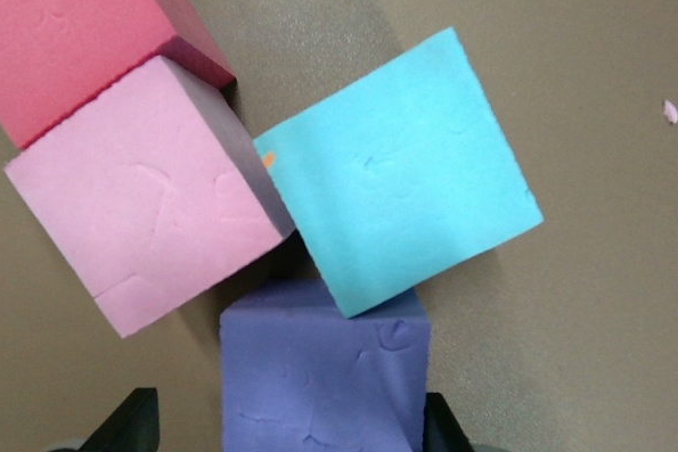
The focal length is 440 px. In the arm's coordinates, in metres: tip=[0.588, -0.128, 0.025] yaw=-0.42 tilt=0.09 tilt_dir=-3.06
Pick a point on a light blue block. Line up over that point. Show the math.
Light blue block: at (395, 171)
Where the gripper would land: (289, 414)
Offset right in the picture ≈ 0.036 m
Offset up in the picture ≈ 0.087 m
Picture right, in the arm's axes = (cos(yaw), sin(yaw)) = (cos(-0.42), sin(-0.42)) = (0.913, -0.408)
Picture up, in the arm's axes = (-sin(yaw), cos(yaw)) = (0.408, 0.913)
Move = offset right · picture right + offset up · picture up = 0.036 · (0.913, -0.408) + 0.087 · (0.408, 0.913) = (0.068, 0.065) m
New position = tip + move = (0.588, -0.128) + (0.068, 0.065) = (0.656, -0.063) m
Distance to move = √(0.068² + 0.065²) = 0.094 m
Lined up to begin with (within 0.02 m)? 0.094 ≥ 0.02, so no
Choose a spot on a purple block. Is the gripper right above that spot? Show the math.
Purple block: at (325, 407)
Where the gripper would land: (289, 414)
Offset right in the picture ≈ 0.016 m
Offset up in the picture ≈ 0.017 m
Picture right, in the arm's axes = (cos(yaw), sin(yaw)) = (cos(-0.42), sin(-0.42)) = (0.913, -0.408)
Picture up, in the arm's axes = (-sin(yaw), cos(yaw)) = (0.408, 0.913)
Move = offset right · picture right + offset up · picture up = 0.016 · (0.913, -0.408) + 0.017 · (0.408, 0.913) = (0.022, 0.009) m
New position = tip + move = (0.588, -0.128) + (0.022, 0.009) = (0.610, -0.119) m
Distance to move = √(0.022² + 0.009²) = 0.024 m
Lined up (within 0.02 m)? 0.024 ≥ 0.02, so no
